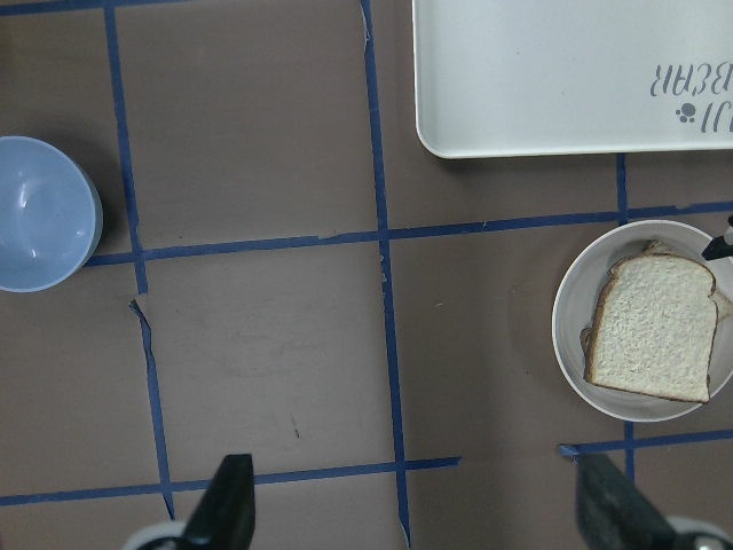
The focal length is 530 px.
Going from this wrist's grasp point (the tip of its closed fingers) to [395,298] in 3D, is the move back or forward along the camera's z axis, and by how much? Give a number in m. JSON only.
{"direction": "forward", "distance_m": 0.367}

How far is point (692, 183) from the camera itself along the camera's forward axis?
0.53m

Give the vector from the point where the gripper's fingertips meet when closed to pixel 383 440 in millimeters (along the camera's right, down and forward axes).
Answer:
(1, 109, 380)

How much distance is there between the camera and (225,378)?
1.733 ft

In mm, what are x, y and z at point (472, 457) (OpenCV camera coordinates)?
(106, 185, 545)

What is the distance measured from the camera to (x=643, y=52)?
511mm

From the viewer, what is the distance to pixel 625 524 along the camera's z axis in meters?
0.12

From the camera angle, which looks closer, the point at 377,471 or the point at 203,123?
the point at 203,123

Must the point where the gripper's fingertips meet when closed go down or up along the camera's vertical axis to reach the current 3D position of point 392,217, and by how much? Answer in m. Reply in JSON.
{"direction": "up", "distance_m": 0.116}

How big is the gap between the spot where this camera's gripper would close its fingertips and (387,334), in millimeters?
370

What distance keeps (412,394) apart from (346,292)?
0.12 m

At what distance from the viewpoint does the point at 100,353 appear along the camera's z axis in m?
0.52

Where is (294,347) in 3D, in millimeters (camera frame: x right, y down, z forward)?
(-74, 70, 528)

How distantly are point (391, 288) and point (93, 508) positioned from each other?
1.230 ft

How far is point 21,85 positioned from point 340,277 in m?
0.35

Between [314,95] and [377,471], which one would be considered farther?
[377,471]

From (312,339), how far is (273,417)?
8.9 centimetres

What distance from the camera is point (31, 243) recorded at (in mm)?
504

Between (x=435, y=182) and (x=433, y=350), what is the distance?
16.6 centimetres

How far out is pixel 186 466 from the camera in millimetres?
535

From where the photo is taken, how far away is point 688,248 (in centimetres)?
51.9

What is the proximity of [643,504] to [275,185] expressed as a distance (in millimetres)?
446

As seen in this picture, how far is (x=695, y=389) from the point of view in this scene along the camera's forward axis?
19.36 inches

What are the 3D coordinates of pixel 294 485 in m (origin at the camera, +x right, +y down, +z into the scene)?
(-0.076, 0.212, 0.541)
